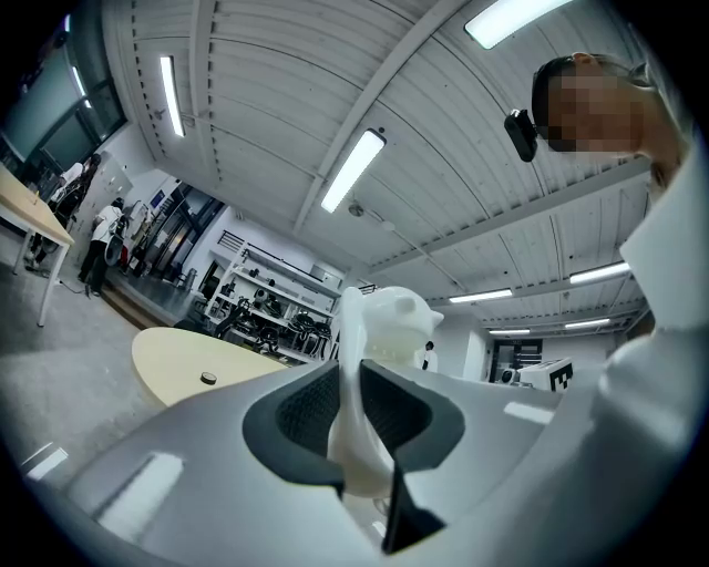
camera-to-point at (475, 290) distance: 3.25 metres
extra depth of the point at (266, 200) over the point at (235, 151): 1.02 metres
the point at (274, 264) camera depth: 2.66 metres
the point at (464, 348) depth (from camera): 4.04 metres
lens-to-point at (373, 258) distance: 3.62 metres
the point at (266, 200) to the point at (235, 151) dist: 1.11 metres
